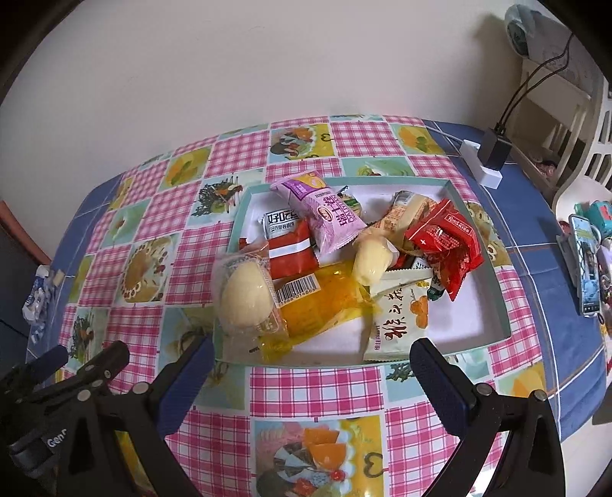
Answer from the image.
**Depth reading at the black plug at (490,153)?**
27.0 centimetres.

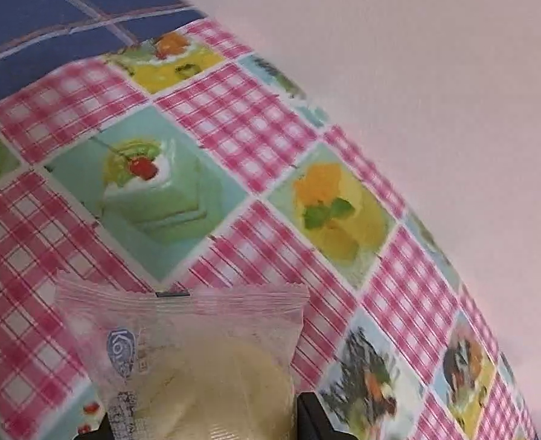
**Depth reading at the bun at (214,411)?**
8.7 centimetres.

